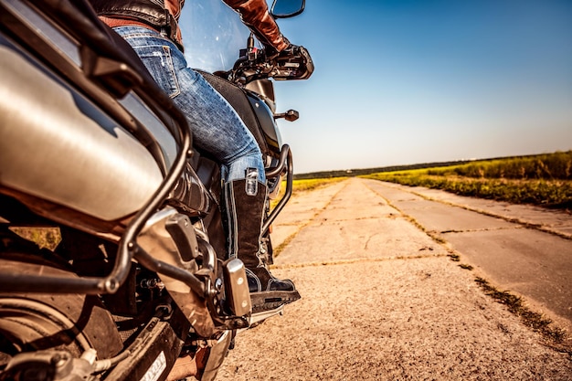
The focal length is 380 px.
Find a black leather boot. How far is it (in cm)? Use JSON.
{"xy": [249, 244], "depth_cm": 104.7}
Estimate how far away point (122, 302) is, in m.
0.75
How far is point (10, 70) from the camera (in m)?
0.44
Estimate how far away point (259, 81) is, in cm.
143.2
